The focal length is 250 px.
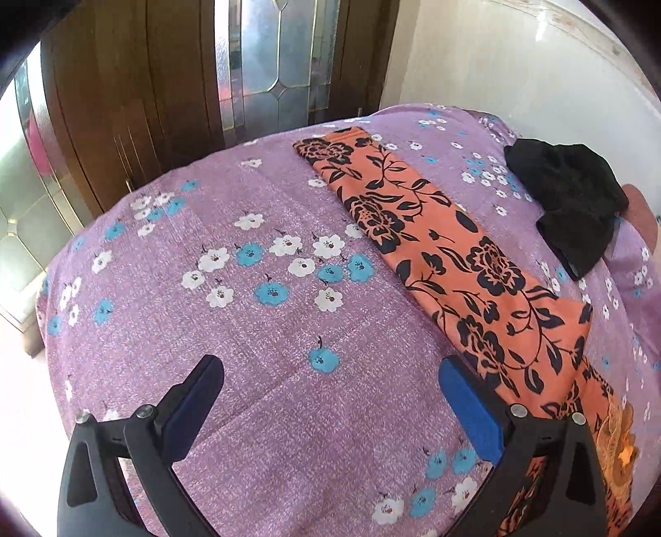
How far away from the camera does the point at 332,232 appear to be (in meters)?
0.223

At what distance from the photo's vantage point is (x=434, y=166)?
0.322 m

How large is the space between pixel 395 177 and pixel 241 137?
54.9 centimetres

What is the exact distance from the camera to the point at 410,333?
0.179m

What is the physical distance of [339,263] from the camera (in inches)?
8.08

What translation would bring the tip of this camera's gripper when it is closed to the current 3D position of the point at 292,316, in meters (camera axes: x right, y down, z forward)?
(-0.025, -0.013, 0.043)

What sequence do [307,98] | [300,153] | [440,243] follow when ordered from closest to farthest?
[440,243] → [300,153] → [307,98]

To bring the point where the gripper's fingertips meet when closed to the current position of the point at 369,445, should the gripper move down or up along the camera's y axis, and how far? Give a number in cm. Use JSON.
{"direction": "down", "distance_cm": 6.3}

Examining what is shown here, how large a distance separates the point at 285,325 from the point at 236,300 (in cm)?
4.1

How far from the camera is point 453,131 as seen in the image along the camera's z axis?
1.310ft

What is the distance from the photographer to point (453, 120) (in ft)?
1.404

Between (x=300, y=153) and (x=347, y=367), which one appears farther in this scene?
(x=300, y=153)

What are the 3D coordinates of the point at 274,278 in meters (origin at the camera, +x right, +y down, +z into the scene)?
(-0.042, -0.005, 0.189)

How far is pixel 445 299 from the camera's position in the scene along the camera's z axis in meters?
0.191

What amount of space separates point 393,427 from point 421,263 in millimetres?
132

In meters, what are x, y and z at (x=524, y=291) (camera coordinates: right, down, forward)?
(0.194, 0.007, 0.198)

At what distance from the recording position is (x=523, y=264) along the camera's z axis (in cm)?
23.7

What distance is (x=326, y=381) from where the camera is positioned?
0.152m

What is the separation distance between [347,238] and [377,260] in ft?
0.110

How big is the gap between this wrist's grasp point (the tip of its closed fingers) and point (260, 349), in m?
0.053

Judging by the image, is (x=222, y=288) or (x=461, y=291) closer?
(x=222, y=288)

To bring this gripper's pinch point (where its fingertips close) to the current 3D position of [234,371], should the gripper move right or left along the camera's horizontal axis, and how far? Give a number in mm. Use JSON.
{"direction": "left", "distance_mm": 60}

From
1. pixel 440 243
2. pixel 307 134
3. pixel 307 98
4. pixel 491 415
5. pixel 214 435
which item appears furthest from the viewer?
pixel 307 98

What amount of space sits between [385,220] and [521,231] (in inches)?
8.47

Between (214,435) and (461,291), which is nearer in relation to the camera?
(214,435)

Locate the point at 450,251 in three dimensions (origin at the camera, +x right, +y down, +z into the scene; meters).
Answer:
(0.118, -0.033, 0.227)

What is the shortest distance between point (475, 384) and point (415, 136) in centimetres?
42.4
